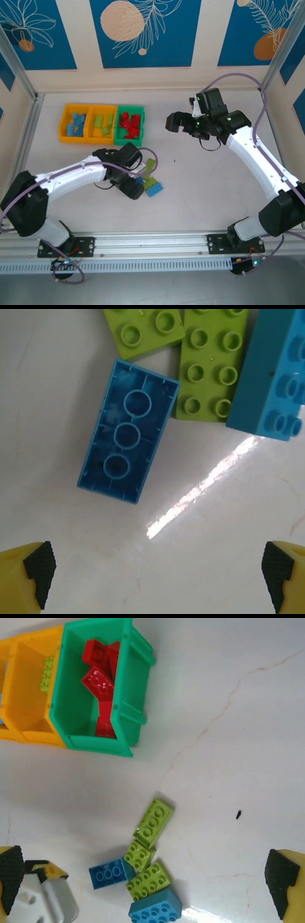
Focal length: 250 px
Where's the lime bricks at (154, 821) relative to the claw, left or right?
(1) right (2) left
1
What is the projected distance from the fingertips to the lime bricks at (154, 821) along the approach direction?
(1) 479 millimetres (2) 204 millimetres (3) 313 millimetres (4) 133 millimetres
2
